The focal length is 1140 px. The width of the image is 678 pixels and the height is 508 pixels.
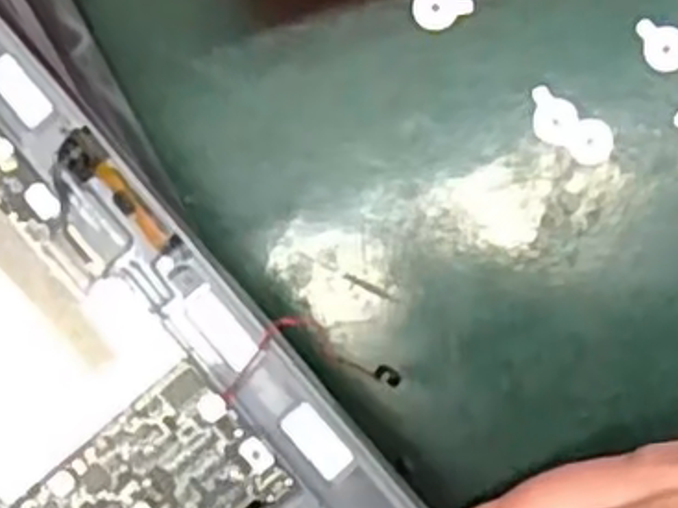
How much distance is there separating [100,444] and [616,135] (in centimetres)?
11.9

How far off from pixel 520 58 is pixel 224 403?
0.10 meters

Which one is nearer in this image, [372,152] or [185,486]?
[185,486]

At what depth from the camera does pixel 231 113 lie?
0.24 metres

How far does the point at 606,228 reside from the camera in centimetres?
23.4

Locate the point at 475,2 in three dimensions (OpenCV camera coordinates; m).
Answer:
(0.029, -0.053, 0.237)

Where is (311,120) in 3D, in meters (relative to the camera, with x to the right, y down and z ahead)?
(-0.006, -0.028, 0.239)

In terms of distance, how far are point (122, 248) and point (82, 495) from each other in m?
0.04

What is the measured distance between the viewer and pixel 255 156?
238mm

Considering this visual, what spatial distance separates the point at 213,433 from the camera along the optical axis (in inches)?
7.80

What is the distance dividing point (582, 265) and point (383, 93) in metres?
0.06

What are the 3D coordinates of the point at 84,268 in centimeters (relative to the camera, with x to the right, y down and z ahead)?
(-4.4, 0.3, 20.0)

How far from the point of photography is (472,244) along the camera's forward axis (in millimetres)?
233

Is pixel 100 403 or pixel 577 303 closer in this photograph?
pixel 100 403

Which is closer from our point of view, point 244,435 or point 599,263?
point 244,435

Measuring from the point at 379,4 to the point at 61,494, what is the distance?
4.60 inches

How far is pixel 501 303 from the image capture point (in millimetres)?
233

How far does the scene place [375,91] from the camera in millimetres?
238

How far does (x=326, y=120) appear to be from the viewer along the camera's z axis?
239 millimetres

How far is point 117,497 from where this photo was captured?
199 mm

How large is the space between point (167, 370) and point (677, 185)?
111mm
